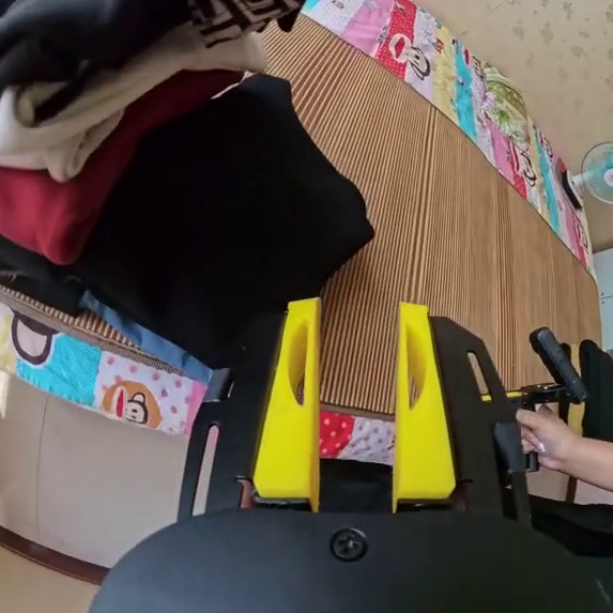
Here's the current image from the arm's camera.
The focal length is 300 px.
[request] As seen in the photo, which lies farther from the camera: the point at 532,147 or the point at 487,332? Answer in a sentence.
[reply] Ranking the point at 532,147 and the point at 487,332 by depth, the farther comes out as the point at 532,147.
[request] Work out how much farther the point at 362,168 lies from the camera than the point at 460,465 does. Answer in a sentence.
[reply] From the viewpoint, the point at 362,168 is farther than the point at 460,465 by approximately 0.400 m.
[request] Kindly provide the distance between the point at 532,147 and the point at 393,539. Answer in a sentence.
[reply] A string stretched from the point at 532,147 to the point at 393,539 would measure 1.452 m.
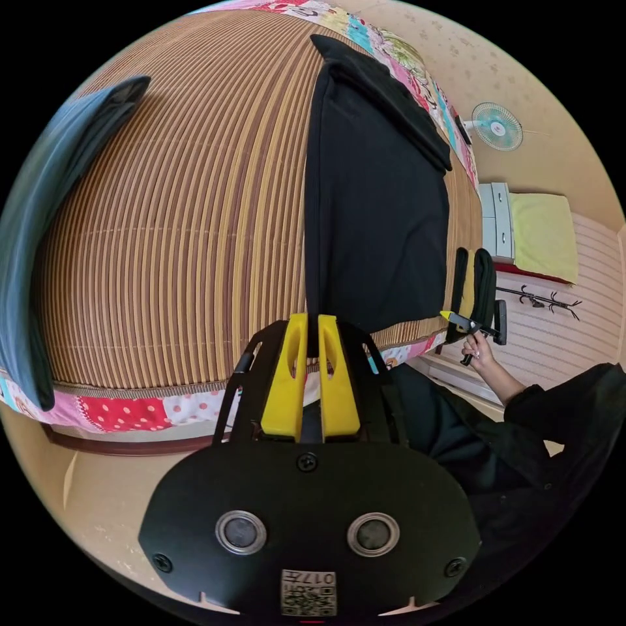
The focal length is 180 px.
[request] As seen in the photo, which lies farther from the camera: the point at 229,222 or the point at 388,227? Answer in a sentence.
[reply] Ranking the point at 229,222 and the point at 388,227 by depth, the farther comes out as the point at 388,227.
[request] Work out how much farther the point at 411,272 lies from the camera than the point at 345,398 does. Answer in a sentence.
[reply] From the viewpoint, the point at 411,272 is farther than the point at 345,398 by approximately 0.214 m.
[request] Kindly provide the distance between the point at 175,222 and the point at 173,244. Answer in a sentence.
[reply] A string stretched from the point at 175,222 to the point at 173,244 would measure 0.019 m.
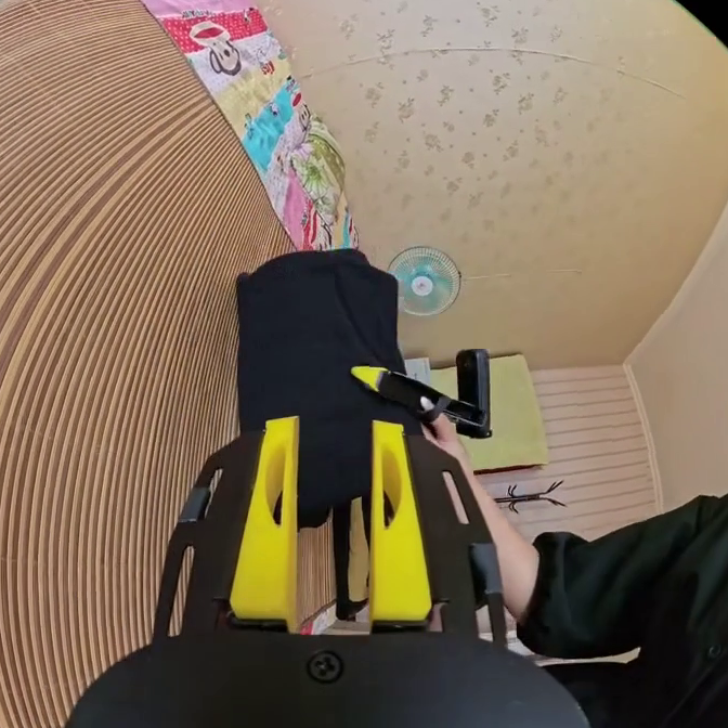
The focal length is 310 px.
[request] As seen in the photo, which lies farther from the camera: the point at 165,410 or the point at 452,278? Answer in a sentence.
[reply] Ranking the point at 165,410 and the point at 452,278 by depth, the farther comes out as the point at 452,278.
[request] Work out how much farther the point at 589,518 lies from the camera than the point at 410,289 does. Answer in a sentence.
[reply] From the viewpoint, the point at 589,518 is farther than the point at 410,289 by approximately 0.501 m.
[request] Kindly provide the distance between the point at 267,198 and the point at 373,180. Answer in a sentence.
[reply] A string stretched from the point at 267,198 to the point at 373,180 would measure 0.789 m.
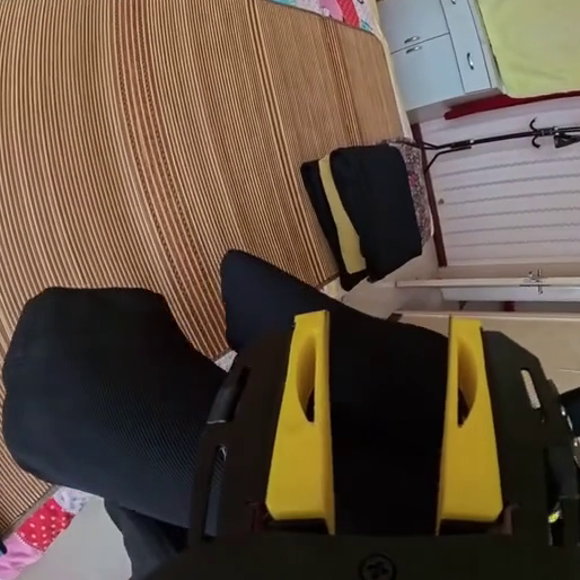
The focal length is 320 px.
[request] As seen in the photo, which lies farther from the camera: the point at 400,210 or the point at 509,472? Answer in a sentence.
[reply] Ranking the point at 400,210 and the point at 509,472 by depth, the farther comes out as the point at 400,210.
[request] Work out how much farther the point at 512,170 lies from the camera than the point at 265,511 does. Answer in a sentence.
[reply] From the viewpoint, the point at 512,170 is farther than the point at 265,511 by approximately 1.591 m.
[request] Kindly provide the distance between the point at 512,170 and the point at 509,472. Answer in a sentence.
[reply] A string stretched from the point at 512,170 to the point at 509,472 would measure 2.262 m.
